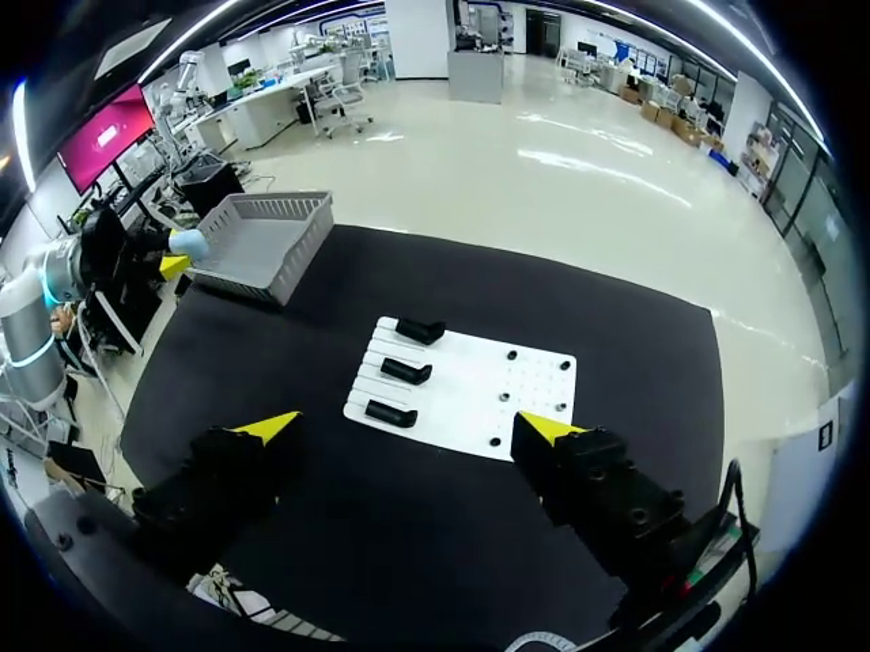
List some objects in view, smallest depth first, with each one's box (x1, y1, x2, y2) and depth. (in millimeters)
black L-shaped handle: [366, 399, 419, 428], 330 mm
white perforated board: [344, 316, 576, 462], 354 mm
black L-shaped handle: [381, 357, 432, 386], 359 mm
black L-shaped handle: [396, 318, 446, 346], 379 mm
gray plastic basket: [188, 192, 333, 306], 559 mm
white office chair: [314, 50, 364, 139], 2329 mm
white desk: [226, 65, 336, 149], 2594 mm

